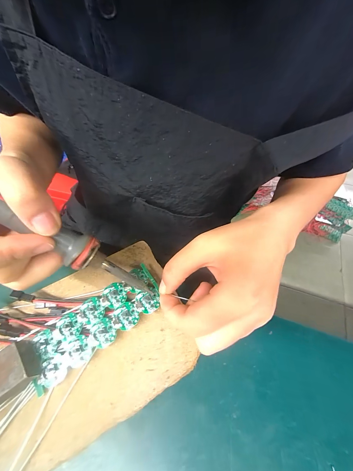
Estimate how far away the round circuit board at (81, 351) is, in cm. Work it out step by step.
Opposite edges: (80, 335), (80, 366)
Actual size ~ 2.6 cm
Apparent size = 366 - 335 = 31 px
Focal length ~ 210 px
Distance from the camera = focal length * actual size / apparent size = 210 * 2.6 / 31 = 17.6 cm
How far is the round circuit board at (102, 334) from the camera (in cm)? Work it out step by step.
Opposite edges: (91, 342), (113, 325)
Actual size ~ 2.4 cm
Apparent size = sqrt((113 - 91)**2 + (342 - 325)**2) = 28 px
Distance from the camera = focal length * actual size / apparent size = 210 * 2.4 / 28 = 18.0 cm
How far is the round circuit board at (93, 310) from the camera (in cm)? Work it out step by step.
Opposite edges: (78, 318), (104, 306)
Actual size ~ 2.5 cm
Apparent size = sqrt((104 - 78)**2 + (318 - 306)**2) = 29 px
Distance from the camera = focal length * actual size / apparent size = 210 * 2.5 / 29 = 18.1 cm
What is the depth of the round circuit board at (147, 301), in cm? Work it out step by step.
Opposite edges: (133, 302), (159, 302)
Actual size ~ 2.3 cm
Apparent size = 159 - 133 = 26 px
Distance from the camera = focal length * actual size / apparent size = 210 * 2.3 / 26 = 18.6 cm
